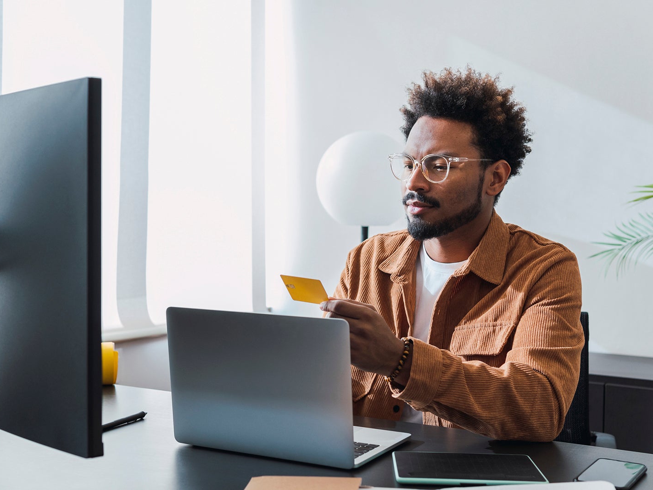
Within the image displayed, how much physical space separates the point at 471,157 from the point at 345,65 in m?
2.19

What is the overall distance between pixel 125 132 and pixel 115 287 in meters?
0.69

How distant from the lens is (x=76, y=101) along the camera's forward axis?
2.03 feet

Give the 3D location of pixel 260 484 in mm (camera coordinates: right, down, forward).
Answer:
(-90, 326, 882)

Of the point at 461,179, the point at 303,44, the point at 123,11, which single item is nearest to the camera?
the point at 461,179

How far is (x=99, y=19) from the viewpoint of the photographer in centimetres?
274

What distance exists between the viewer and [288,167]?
12.9 feet

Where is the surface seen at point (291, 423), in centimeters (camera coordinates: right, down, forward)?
(-5, 27, 100)

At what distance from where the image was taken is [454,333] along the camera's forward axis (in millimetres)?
1544

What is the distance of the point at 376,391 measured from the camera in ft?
5.06

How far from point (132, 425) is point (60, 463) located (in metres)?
0.24

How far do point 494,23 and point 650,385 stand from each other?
74.2 inches

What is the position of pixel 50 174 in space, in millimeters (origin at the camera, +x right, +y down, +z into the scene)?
(-281, -71, 653)

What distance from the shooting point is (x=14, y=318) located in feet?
2.32

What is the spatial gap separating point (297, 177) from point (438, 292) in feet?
7.75

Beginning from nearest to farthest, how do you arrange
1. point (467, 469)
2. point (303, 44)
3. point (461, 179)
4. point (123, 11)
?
point (467, 469) < point (461, 179) < point (123, 11) < point (303, 44)

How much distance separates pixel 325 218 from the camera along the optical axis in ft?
12.5

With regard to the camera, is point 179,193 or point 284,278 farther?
point 179,193

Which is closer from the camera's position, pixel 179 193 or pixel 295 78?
pixel 179 193

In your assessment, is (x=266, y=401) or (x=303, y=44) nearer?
(x=266, y=401)

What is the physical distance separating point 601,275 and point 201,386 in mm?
2476

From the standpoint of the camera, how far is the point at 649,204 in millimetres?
2939

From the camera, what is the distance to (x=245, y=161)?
3.72 meters
